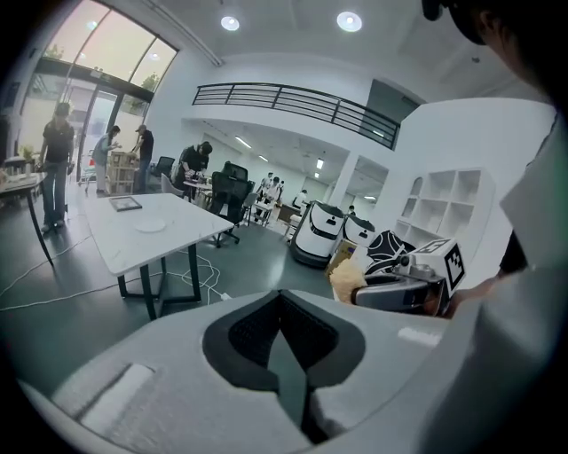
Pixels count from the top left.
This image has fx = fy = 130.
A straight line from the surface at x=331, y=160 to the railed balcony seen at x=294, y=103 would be 7 feet long.
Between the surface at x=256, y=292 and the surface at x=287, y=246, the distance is 5 feet.
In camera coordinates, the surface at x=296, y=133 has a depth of 9 feet.
